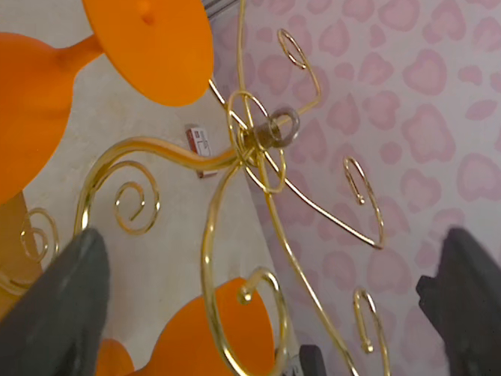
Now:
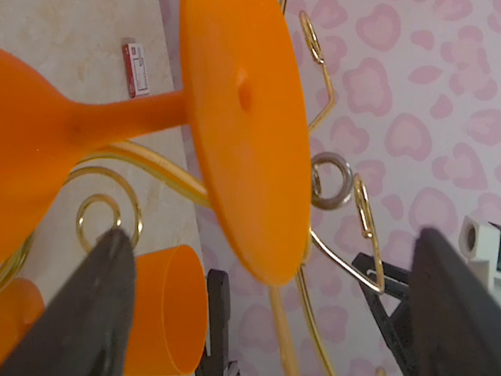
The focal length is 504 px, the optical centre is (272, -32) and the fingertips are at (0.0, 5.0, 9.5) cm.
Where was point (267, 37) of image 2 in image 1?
out of view
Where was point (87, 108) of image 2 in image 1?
[64, 49]
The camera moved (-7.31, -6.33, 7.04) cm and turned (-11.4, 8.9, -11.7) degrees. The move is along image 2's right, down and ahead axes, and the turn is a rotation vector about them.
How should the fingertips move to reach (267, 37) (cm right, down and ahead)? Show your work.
Same point in image 1: out of view, so can't triangulate
Estimated depth ≈ 13.4 cm
Right of the camera = (x - centre x) · depth / focal length = (267 - 272) · 13.4 / 504 = -0.1 cm
Down from the camera = (y - centre y) · depth / focal length = (37 - (-32)) · 13.4 / 504 = 1.8 cm
Offset = (right, down, depth) - fingertips = (-0.1, 1.8, 13.4) - (0.0, 5.0, 9.5) = (-0.1, -3.2, 3.9) cm
Would the fingertips close on that exact spot? no
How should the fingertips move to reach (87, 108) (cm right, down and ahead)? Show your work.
Same point in image 1: (64, 49)
Lens distortion: small
With the camera's turn undone = (64, 49) rotated by (11.4, -8.9, 11.7) degrees = (-36, -105)
Disparity in y = -105 - 108 = -213 px
Pixels from centre = -105 - (-32) = -73 px
Depth = (focal length · move down - pixels from centre · move ahead) / disparity = (504 · (-6.33) - (-73) · 7.04) / (-213) = (-3190.32 - (-513.92)) / (-213) = -2676.4 / (-213) = 12.6 cm
Right of the camera ≈ -4.6 cm
Down from the camera ≈ 3.3 cm
Offset = (right, down, depth) - fingertips = (-4.6, 3.3, 12.6) - (0.0, 5.0, 9.5) = (-4.6, -1.7, 3.1) cm
Would the fingertips close on that exact spot? no
